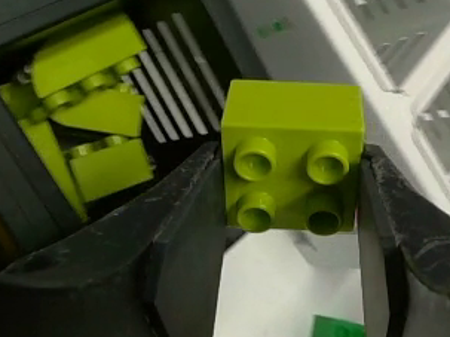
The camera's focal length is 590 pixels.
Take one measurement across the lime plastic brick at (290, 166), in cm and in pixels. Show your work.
Actual span: about 3.6 cm
Opposite edges: (288, 228), (294, 84)
Apparent span = sqrt((294 - 288)^2 + (228 - 84)^2) = 144 px
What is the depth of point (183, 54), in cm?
22.9
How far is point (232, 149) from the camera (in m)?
0.136
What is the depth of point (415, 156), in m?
0.268
